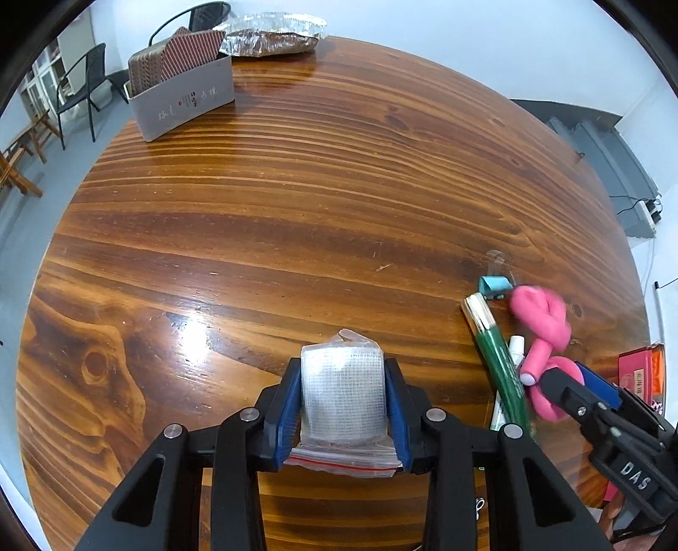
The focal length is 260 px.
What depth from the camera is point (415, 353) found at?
15.0cm

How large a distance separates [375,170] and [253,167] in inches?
3.81

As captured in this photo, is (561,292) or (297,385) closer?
(297,385)

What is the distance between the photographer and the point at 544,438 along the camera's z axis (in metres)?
0.146

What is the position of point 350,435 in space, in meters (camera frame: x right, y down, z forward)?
(0.003, 0.054, 0.092)

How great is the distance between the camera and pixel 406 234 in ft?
0.578

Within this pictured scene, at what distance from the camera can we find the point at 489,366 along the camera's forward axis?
0.145m

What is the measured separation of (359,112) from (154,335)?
267 millimetres

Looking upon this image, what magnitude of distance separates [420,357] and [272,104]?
0.266 metres

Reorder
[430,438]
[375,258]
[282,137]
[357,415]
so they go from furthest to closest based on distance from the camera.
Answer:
[282,137], [375,258], [357,415], [430,438]

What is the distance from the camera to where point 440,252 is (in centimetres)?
17.7

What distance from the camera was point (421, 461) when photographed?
0.061 metres

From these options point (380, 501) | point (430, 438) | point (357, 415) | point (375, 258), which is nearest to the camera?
point (430, 438)

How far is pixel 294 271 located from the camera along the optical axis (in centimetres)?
15.3

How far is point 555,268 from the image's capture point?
205 mm

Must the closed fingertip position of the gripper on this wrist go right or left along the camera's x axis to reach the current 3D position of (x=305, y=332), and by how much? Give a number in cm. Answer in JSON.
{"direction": "left", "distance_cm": 2.1}

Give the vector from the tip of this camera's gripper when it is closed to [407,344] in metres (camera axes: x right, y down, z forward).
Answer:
(0.039, -0.007, 0.020)

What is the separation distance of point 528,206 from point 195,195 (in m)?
0.323

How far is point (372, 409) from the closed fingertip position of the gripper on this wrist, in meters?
0.038

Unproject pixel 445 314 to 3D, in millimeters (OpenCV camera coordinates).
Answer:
(67, 11, 162)

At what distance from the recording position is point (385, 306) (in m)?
0.156

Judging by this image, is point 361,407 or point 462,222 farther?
point 462,222

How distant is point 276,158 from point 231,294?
0.115 meters

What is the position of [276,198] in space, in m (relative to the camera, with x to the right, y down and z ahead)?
(-0.046, -0.069, 0.168)

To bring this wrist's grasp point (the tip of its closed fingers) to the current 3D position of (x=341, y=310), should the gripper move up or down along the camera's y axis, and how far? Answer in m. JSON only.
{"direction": "up", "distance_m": 0.028}

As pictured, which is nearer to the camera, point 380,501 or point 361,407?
point 361,407

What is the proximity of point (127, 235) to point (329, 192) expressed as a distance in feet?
0.512
